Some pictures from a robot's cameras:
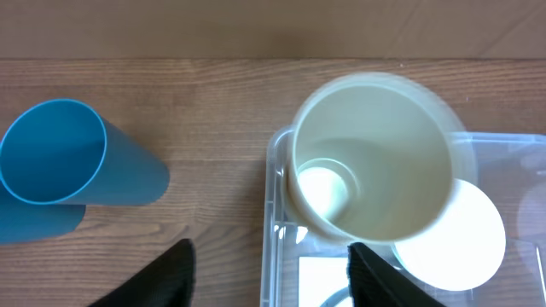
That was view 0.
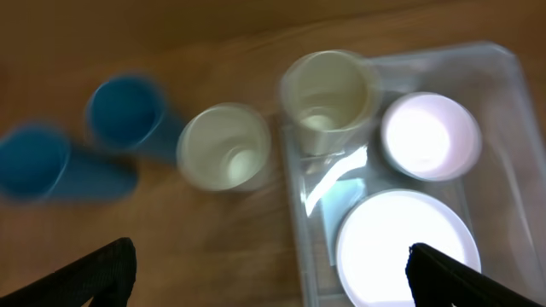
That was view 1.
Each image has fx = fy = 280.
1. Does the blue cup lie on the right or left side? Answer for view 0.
Left.
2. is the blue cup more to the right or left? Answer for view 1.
Left.
